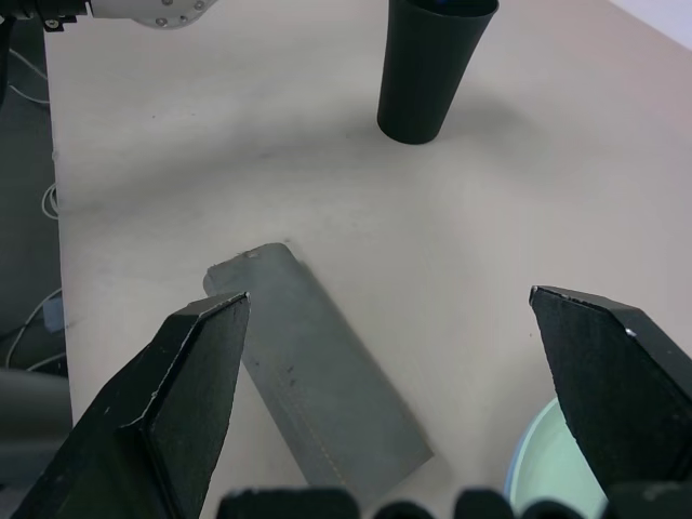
The spot at pixel (660, 434) and the spot at pixel (359, 180): which one is nearer to the camera? Format: JSON
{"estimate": "spot at pixel (660, 434)"}

At what distance from the camera does the spot at pixel (631, 477) appear (centimetres)? Format: JSON
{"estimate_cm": 7.0}

distance from the spot at pixel (359, 180) to the spot at pixel (631, 477) (centimetres)? Format: JSON
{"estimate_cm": 29.5}

Estimate the real-world distance between the spot at pixel (594, 402) and the spot at pixel (674, 376). Give it in centimetres. Format: JSON
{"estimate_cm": 1.9}

Need depth of the spot at pixel (594, 402) from the camera. Give it in centimetres. Format: JSON
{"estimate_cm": 7.9}

please estimate depth for the spot at pixel (224, 143)
Give it in centimetres. Format: JSON
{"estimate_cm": 35.9}

Pick the nearer of the spot at pixel (674, 376) and the spot at pixel (474, 196). Format: JSON
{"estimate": "spot at pixel (674, 376)"}

